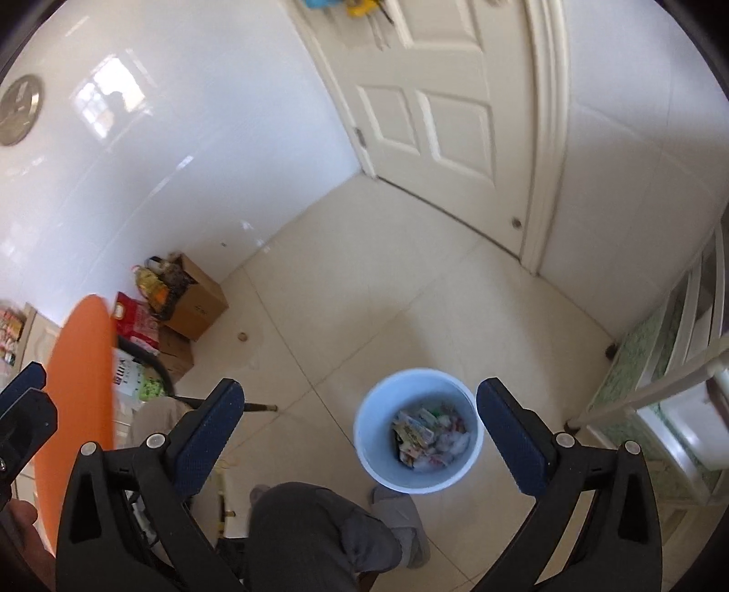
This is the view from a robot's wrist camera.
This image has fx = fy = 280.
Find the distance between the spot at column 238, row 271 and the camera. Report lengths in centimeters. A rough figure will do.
129 cm
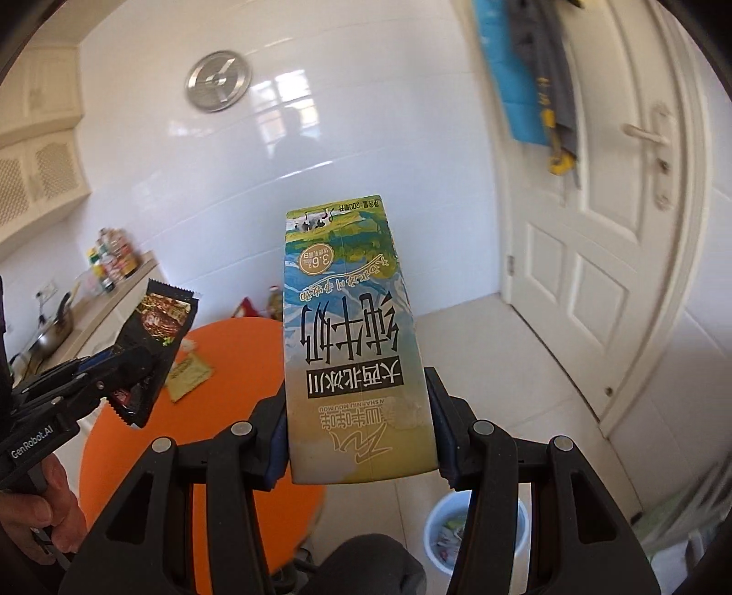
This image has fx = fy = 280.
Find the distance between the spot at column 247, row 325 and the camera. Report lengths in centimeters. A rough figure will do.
53 cm
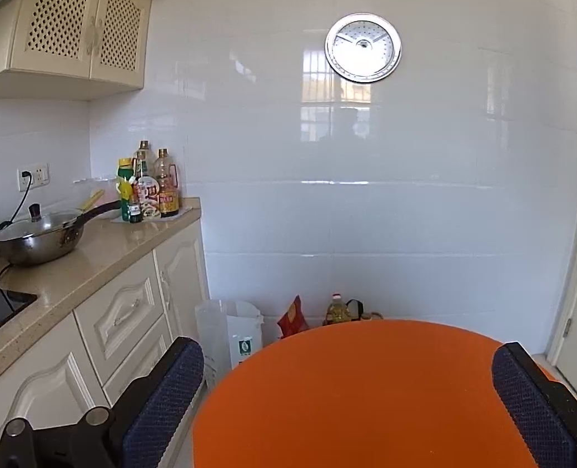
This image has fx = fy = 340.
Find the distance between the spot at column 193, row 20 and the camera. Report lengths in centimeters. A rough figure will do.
136 cm
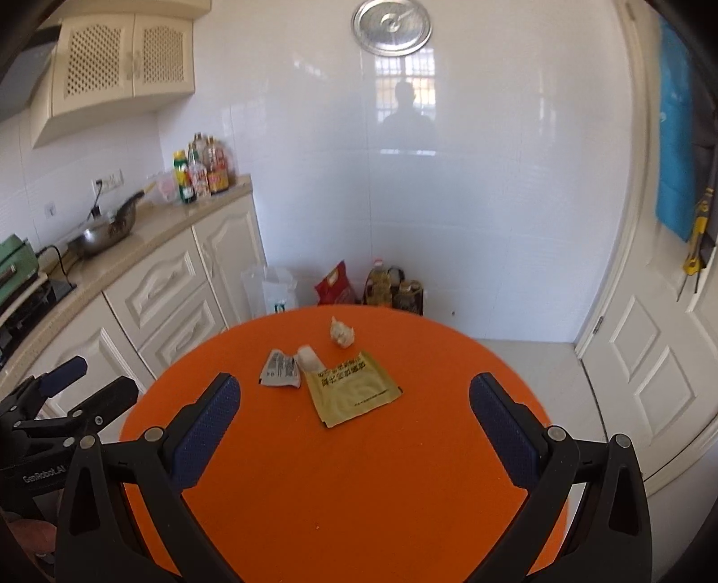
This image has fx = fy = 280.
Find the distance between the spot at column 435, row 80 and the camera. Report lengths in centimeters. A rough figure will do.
73 cm
